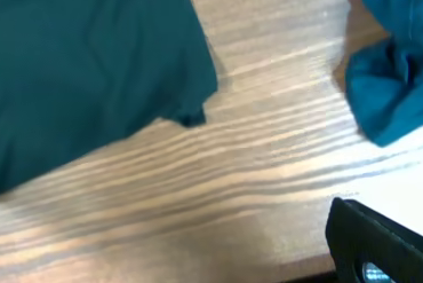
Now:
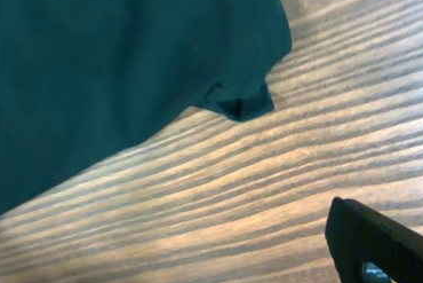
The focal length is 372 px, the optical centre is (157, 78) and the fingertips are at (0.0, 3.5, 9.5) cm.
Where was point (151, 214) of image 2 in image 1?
[125, 187]
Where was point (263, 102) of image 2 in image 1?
[201, 118]
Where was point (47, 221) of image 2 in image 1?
[52, 192]
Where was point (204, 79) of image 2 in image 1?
[169, 102]
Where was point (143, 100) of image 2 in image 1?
[130, 111]
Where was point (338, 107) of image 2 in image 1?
[241, 124]
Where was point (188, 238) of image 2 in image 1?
[147, 203]
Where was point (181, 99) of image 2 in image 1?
[156, 111]
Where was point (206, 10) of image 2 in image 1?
[173, 64]
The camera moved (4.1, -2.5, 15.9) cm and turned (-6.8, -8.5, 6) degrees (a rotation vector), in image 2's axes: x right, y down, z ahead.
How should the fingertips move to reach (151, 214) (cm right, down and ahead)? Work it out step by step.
Same point in image 1: (125, 187)
Lens distortion: small
With the camera's turn undone = (125, 187) rotated by (6.8, 8.5, -6) degrees = (189, 140)
Disparity in y = 140 - 214 = -74 px
Pixels from centre = 140 - 78 = 62 px
Depth = (focal length * move down - pixels from centre * move ahead) / disparity = (372 * (-2.5) - 62 * 15.9) / (-74) = (-930 - 985.8) / (-74) = -1915.8 / (-74) = 25.9 cm
Right of the camera = (x - centre x) * depth / focal length = (151 - 157) * 25.9 / 372 = -0.4 cm
Down from the camera = (y - centre y) * depth / focal length = (214 - 78) * 25.9 / 372 = 9.5 cm
From the fingertips = (right, down, depth) - fingertips = (-0.4, 9.5, 25.9) - (0.0, 3.5, 9.5) = (-0.4, 6.0, 16.4) cm
Between the fingers? no
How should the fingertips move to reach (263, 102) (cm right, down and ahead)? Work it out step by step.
Same point in image 1: (201, 118)
Lens distortion: small
With the camera's turn undone = (201, 118) rotated by (6.8, 8.5, -6) degrees = (260, 66)
Disparity in y = 66 - 102 = -36 px
Pixels from centre = 66 - 78 = -12 px
Depth = (focal length * move down - pixels from centre * move ahead) / disparity = (372 * (-2.5) - (-12) * 15.9) / (-36) = (-930 - (-190.8)) / (-36) = -739.2 / (-36) = 20.5 cm
Right of the camera = (x - centre x) * depth / focal length = (263 - 157) * 20.5 / 372 = 5.8 cm
Down from the camera = (y - centre y) * depth / focal length = (102 - 78) * 20.5 / 372 = 1.3 cm
From the fingertips = (right, down, depth) - fingertips = (5.8, 1.3, 20.5) - (0.0, 3.5, 9.5) = (5.8, -2.2, 11.0) cm
Between the fingers? no
